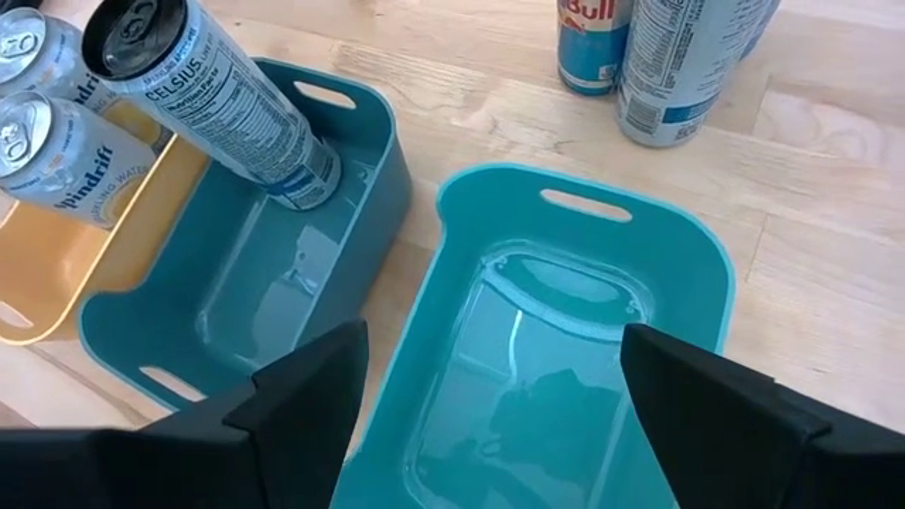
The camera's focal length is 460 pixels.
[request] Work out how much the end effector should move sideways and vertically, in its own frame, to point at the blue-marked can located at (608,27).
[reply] Move the gripper 7.5 centimeters right and 8.7 centimeters up.
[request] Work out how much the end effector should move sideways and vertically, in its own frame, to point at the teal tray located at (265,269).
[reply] To line the gripper up with the teal tray located at (265,269) in its own frame, it should move 15.0 centimeters left and 7.0 centimeters down.
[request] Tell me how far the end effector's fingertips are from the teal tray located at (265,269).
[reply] 27.1 centimeters.
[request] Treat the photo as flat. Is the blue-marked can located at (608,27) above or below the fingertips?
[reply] The blue-marked can located at (608,27) appears above the fingertips in the photo.
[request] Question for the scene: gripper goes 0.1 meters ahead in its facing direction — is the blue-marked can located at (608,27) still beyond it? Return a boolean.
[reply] True
